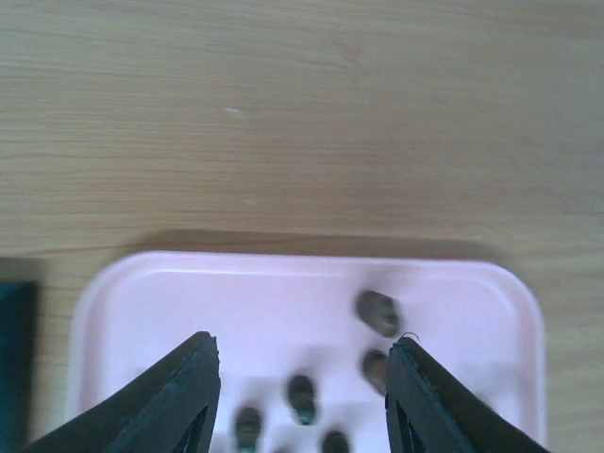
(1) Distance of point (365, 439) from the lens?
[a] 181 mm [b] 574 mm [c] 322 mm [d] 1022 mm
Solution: [a] 181 mm
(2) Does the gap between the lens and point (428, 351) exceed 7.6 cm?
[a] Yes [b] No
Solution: [a] Yes
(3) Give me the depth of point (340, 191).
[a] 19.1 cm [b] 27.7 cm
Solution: [a] 19.1 cm
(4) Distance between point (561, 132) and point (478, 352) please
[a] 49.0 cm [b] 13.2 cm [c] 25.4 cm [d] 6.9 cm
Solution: [b] 13.2 cm
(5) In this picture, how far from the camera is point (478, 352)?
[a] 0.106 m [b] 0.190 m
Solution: [b] 0.190 m
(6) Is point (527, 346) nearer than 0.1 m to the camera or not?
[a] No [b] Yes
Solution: [a] No
